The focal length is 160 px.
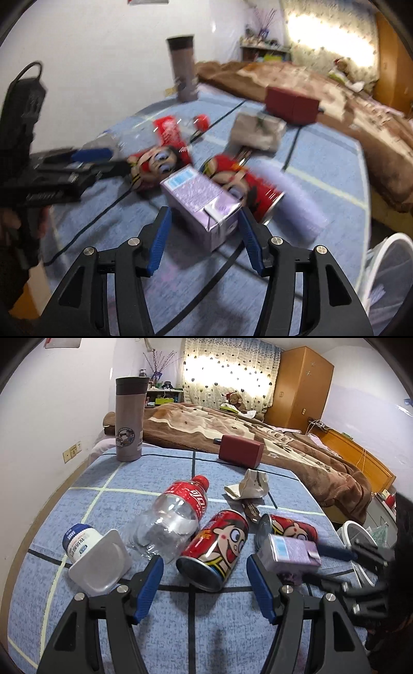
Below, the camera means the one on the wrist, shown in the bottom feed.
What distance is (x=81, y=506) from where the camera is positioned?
202 millimetres

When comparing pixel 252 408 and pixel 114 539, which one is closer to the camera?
pixel 114 539

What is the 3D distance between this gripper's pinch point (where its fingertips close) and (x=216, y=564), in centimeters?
1.2

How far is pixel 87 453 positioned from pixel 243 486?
1.47 m

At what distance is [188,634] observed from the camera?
11.8 cm

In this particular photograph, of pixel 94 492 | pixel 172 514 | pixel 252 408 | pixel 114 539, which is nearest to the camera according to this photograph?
pixel 114 539

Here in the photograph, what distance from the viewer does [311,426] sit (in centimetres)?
148.6

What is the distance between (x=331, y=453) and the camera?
41.62 inches

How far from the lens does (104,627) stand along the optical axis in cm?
10.1

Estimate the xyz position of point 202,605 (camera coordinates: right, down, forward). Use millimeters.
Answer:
(-2, 90, 144)

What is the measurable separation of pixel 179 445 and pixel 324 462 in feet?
3.45

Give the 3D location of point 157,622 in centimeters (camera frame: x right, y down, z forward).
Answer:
(-4.4, 10.0, 12.3)

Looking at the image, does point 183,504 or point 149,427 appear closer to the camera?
point 183,504

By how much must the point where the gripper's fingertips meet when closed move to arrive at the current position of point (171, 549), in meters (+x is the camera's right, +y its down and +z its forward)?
(-0.030, -0.004, 0.014)

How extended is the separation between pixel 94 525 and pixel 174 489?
127 mm

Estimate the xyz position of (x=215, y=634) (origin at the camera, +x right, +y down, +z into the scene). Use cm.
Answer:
(1.1, 11.3, 12.2)

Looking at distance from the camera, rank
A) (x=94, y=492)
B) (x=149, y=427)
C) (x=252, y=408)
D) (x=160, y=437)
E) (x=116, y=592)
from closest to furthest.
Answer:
1. (x=116, y=592)
2. (x=94, y=492)
3. (x=160, y=437)
4. (x=149, y=427)
5. (x=252, y=408)

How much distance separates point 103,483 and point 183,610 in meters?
0.26

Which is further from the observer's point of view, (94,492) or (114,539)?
(94,492)

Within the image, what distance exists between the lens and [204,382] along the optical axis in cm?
180.4

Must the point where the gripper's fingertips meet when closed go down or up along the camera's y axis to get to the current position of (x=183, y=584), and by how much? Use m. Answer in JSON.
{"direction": "down", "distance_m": 0.037}

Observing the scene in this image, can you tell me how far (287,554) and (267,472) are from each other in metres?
0.32

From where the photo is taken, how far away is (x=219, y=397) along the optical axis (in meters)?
2.02

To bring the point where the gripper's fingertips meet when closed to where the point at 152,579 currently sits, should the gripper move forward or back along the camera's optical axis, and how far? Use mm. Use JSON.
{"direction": "back", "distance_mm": 41}

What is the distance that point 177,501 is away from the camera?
0.538 ft

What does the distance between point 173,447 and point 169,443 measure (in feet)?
0.07

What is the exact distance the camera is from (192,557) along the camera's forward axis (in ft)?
0.43
